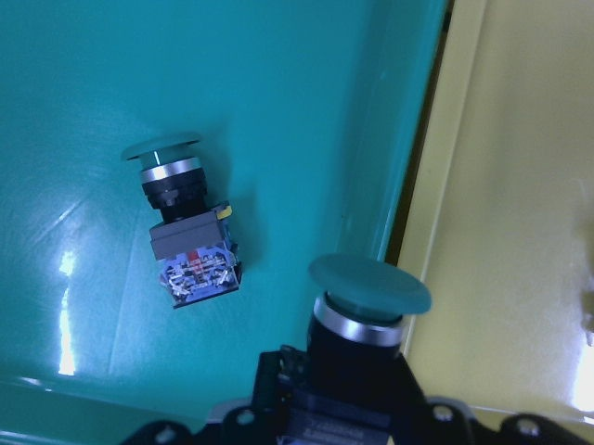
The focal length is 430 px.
What is the depth value of the spot at pixel <225, 268>? Measure in centimetres. Digits only. 20.6
Q: distance between the spot at pixel <114, 167> and the spot at pixel <432, 104>? Measure in centimetres. Digits only. 15.8
does the spot at pixel <472, 315> sit further than 17 cm away from the lens
Reply YES or NO. YES
How much distance separates the camera from the spot at pixel <535, 332>? Measure in centimetres. Digits only. 22.7
Work out how far the spot at pixel <81, 63> is from the camera's viewpoint. Measure in centimetres. Digits only. 20.5
What's the z-distance of the spot at pixel <565, 101> from the camera? Measure in centimetres. Digits only. 21.7
